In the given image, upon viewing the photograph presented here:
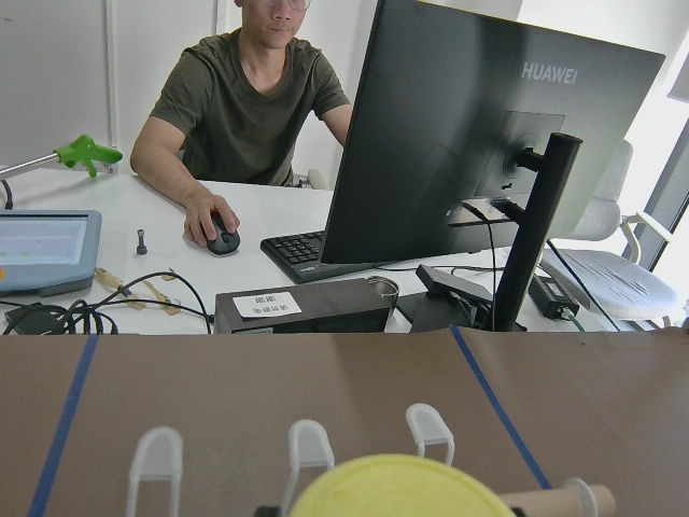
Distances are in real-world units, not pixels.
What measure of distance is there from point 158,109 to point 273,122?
29.3 cm

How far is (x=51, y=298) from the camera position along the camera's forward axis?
69.0 centimetres

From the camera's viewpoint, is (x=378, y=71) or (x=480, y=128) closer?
(x=378, y=71)

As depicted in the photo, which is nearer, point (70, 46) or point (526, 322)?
point (526, 322)

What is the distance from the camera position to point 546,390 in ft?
1.788

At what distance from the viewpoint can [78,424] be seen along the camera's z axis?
403 millimetres

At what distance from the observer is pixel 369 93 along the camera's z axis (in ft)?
1.723

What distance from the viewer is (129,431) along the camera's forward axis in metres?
0.406

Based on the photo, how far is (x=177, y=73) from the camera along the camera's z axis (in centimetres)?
119.1

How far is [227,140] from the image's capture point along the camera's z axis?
4.269 feet

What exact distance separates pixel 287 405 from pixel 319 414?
0.098 feet

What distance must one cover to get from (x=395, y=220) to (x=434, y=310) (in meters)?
0.186

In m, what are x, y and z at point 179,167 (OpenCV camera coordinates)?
(-0.352, -0.189, 1.052)

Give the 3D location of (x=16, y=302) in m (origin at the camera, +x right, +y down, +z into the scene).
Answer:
(-0.444, 0.061, 0.670)

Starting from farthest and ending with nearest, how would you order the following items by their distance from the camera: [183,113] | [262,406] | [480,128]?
[183,113] > [480,128] > [262,406]

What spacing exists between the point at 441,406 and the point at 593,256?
1695 mm

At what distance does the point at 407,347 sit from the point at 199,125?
932mm

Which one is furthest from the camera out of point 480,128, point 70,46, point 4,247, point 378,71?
point 70,46

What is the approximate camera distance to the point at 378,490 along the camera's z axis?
0.164m

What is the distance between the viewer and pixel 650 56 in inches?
28.38

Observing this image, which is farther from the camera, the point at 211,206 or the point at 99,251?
the point at 211,206

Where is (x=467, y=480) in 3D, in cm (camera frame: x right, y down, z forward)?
(4.1, 7.6, 16.8)

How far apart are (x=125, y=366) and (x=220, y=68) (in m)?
0.949
